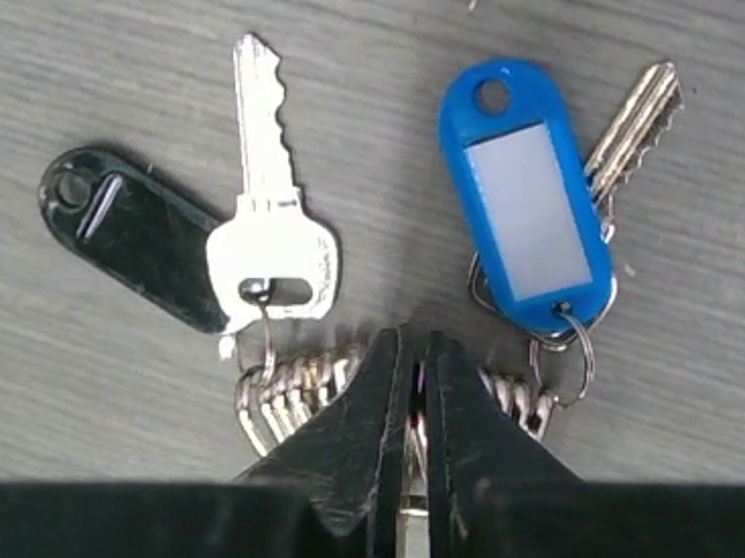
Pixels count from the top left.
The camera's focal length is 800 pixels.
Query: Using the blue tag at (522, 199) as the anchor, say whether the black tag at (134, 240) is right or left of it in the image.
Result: Left.
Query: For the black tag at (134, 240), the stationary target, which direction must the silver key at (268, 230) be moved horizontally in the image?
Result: Left.
